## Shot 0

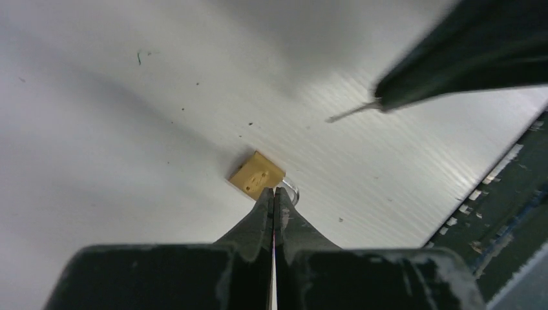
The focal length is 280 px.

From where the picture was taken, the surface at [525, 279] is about 12.3 inches away.
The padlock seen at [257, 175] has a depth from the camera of 8.7 inches.
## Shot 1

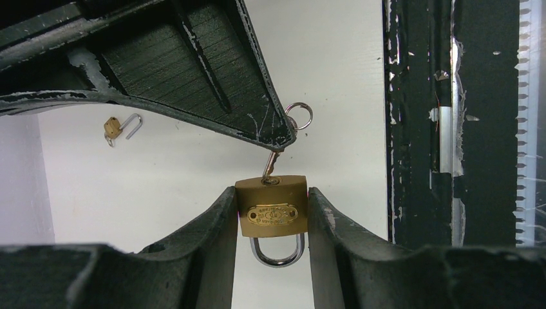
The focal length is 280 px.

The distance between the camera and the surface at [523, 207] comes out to 10.5 inches.
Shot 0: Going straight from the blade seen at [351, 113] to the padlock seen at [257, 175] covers 3.6 inches.
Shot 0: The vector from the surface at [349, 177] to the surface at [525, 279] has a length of 10.2 inches.
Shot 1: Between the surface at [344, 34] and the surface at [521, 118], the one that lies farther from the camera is the surface at [344, 34].
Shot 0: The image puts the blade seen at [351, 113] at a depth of 9.0 inches.
